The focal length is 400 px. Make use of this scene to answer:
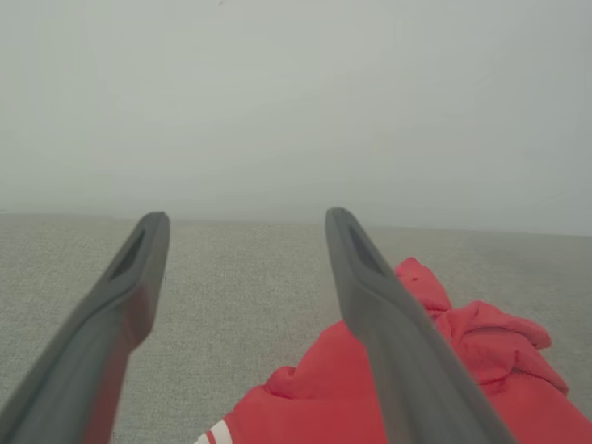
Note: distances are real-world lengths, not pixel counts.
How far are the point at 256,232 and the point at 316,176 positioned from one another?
0.224m

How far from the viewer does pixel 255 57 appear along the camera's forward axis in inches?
21.78

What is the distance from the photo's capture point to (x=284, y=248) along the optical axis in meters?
0.444

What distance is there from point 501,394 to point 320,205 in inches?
18.26

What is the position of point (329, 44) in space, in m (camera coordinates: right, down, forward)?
(0.048, -0.259, 0.560)

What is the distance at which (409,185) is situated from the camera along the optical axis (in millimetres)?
698

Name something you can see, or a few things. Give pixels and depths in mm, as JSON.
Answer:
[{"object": "garment", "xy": [308, 432], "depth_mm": 218}]

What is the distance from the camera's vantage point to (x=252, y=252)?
1.396 ft

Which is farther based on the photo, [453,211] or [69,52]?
[453,211]

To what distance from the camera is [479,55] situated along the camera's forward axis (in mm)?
602

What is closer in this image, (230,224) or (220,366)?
(220,366)

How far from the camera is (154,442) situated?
23.8 centimetres

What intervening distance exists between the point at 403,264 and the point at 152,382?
262 millimetres

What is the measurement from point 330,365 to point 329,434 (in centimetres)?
4.6

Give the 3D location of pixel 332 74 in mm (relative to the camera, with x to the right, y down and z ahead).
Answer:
(54, -222, 583)

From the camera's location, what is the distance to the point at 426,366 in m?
0.065

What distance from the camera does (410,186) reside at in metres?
0.700
